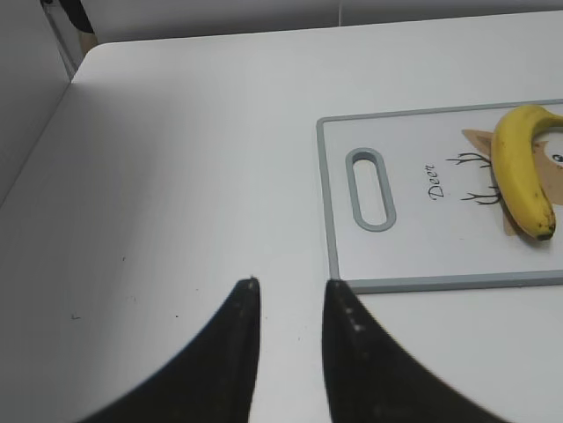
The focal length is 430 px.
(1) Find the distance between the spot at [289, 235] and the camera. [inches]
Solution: 16.3 inches.
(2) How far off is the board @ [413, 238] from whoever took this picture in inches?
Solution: Roughly 15.6 inches.
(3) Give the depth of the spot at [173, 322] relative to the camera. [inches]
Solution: I'd say 14.4 inches.
